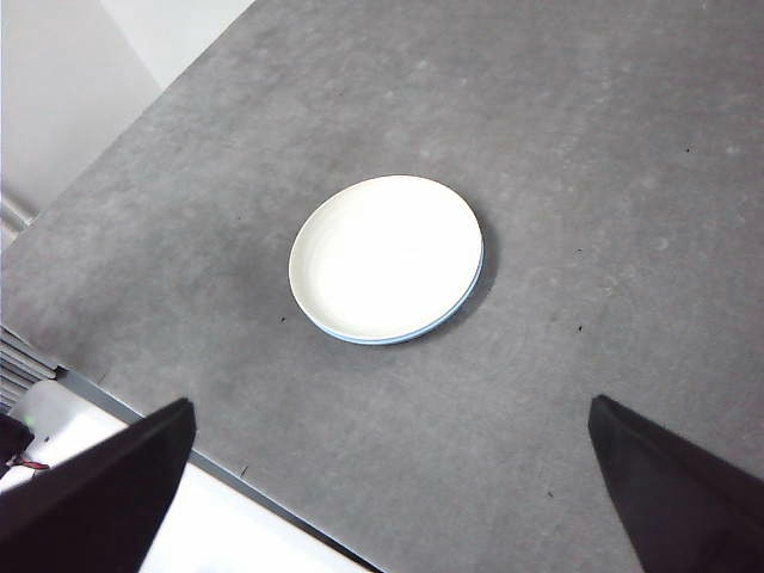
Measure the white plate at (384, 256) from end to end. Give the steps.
Real size ~ 20.5 cm
Endpoints: (289, 260), (482, 260)
Size in the image = 482 - 289 = 193 px
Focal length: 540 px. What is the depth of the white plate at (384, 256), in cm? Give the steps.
Depth = focal length * real size / size in the image = 540 * 20.5 / 193 = 57.4 cm
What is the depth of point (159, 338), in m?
0.607
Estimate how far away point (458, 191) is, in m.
0.613
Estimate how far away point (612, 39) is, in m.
0.680
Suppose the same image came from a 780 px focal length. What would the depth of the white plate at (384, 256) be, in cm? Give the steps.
Depth = focal length * real size / size in the image = 780 * 20.5 / 193 = 82.8 cm
